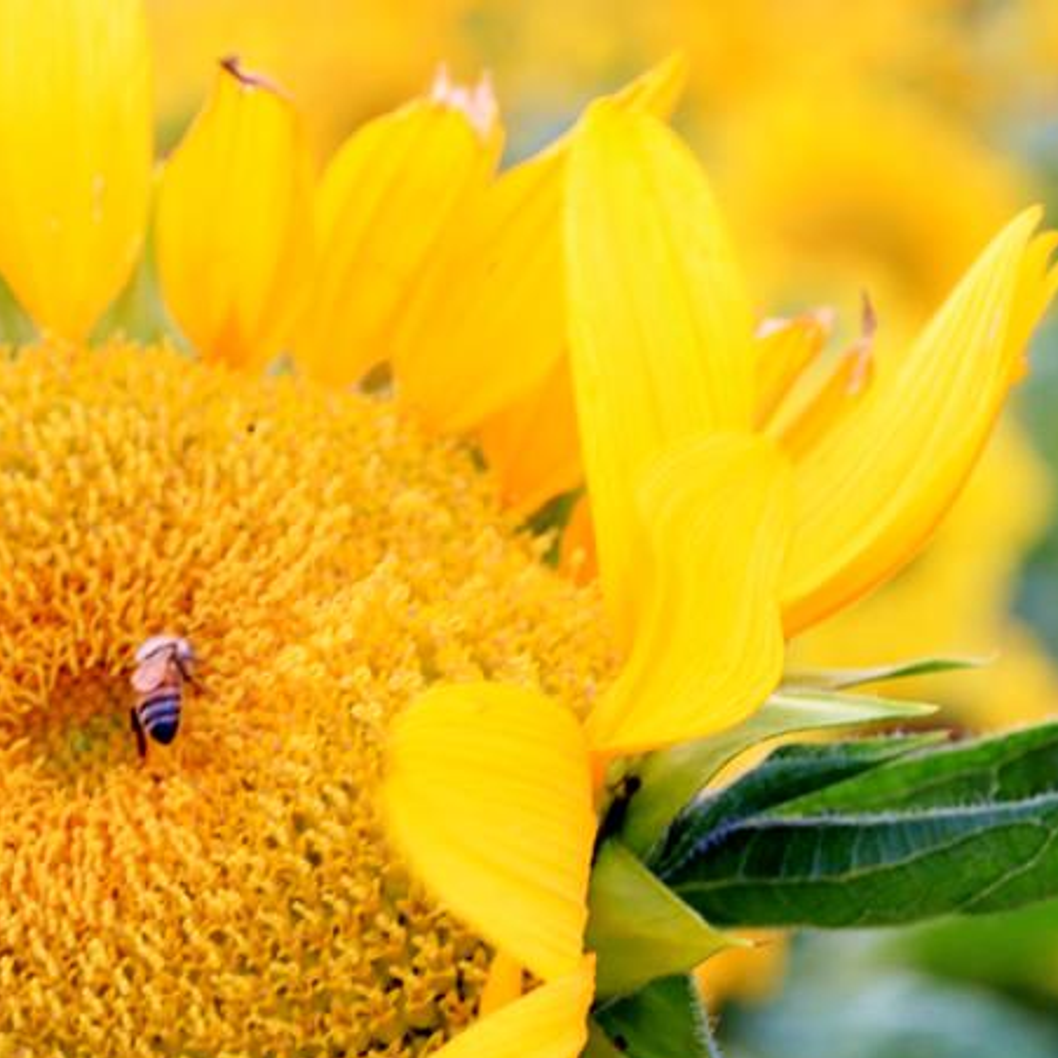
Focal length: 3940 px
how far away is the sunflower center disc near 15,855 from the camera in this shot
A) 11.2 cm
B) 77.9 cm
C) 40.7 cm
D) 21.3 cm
C
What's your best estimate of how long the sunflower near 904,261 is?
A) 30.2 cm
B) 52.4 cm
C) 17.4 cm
C
